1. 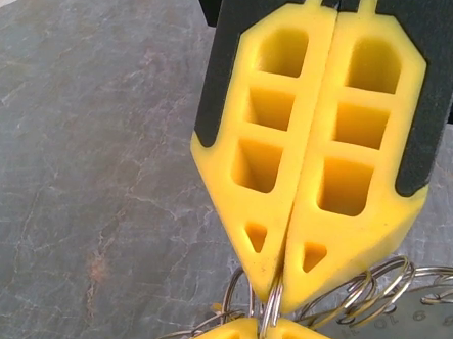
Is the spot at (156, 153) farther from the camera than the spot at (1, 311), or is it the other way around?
The spot at (156, 153).
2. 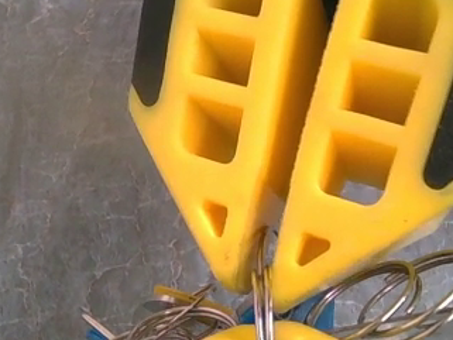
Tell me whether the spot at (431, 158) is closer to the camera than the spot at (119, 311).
Yes.
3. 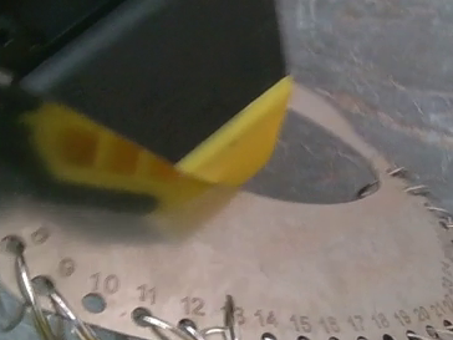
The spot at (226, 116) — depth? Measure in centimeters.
11.4 centimeters.
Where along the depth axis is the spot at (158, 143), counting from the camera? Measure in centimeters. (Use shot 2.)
9.7 centimeters.
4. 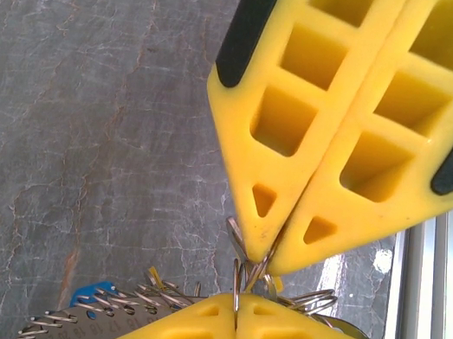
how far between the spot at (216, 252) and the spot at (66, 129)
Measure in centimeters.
13.5 centimeters.
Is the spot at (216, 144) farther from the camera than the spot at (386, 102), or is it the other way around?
The spot at (216, 144).
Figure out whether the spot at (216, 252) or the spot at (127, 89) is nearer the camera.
The spot at (216, 252).
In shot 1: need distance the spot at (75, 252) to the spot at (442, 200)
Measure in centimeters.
26.9 centimeters.
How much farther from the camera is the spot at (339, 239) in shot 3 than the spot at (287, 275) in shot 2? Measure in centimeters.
4.4 centimeters.
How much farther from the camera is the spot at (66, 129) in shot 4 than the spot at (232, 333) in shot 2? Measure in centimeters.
15.2 centimeters.
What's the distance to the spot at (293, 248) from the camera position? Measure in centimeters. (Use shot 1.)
8.1 centimeters.
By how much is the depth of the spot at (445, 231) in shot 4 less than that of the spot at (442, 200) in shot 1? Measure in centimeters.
5.0 centimeters.
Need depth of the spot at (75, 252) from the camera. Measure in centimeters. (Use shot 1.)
26.6 centimeters.
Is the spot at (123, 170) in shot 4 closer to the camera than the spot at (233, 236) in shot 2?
No.
